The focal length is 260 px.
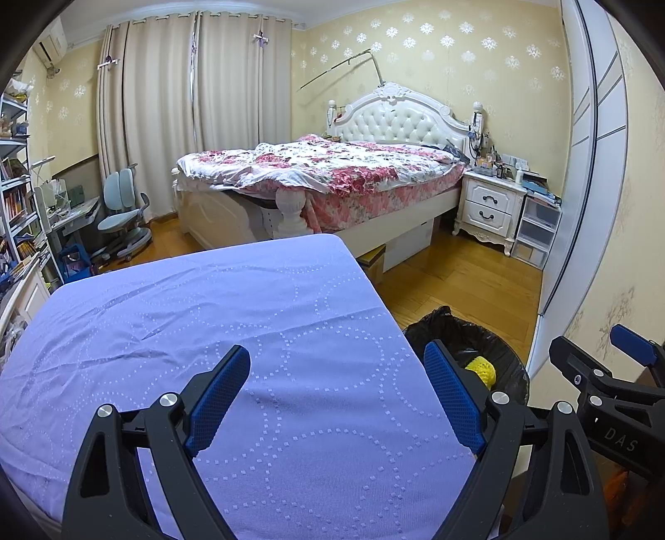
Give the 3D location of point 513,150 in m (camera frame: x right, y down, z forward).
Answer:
(1.561, -1.130, 1.605)

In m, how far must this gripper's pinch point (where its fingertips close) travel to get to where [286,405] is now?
0.12

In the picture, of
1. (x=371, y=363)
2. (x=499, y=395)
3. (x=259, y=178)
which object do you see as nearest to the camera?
(x=499, y=395)

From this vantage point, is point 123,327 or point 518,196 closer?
point 123,327

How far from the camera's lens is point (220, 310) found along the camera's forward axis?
0.32m

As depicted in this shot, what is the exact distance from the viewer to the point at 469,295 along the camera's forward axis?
1.31 metres

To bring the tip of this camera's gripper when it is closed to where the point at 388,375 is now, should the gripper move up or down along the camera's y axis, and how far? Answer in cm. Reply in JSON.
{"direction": "down", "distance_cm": 6.0}

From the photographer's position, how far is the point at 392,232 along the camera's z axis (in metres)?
1.30

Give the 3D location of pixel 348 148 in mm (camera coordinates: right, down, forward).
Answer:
(104, -986, 1748)

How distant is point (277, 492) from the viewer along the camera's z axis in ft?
0.46

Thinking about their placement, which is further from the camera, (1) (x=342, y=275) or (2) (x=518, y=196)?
(2) (x=518, y=196)

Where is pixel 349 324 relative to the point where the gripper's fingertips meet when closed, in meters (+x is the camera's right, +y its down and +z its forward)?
(0.018, 0.018, 0.169)

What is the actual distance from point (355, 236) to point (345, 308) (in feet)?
2.58

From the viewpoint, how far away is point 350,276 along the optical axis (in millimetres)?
382

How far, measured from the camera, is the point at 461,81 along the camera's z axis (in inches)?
63.38

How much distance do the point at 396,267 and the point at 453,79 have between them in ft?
6.41

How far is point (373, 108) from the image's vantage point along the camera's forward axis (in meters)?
2.32

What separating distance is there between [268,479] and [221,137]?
3.20 m

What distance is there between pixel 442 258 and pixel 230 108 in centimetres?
280.8

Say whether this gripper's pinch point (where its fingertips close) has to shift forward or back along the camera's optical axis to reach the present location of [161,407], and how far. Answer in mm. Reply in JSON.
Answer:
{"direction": "back", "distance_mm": 69}

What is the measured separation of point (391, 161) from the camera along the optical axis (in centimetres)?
126.0

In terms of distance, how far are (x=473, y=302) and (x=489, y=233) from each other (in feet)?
2.70

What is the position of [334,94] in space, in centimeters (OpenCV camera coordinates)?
(0.6, -235.0, 263.0)

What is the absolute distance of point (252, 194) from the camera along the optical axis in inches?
32.76

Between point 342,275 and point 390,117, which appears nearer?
point 342,275

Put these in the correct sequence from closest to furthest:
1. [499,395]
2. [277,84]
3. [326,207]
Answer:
[499,395] → [326,207] → [277,84]

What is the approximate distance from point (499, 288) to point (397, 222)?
0.79 m
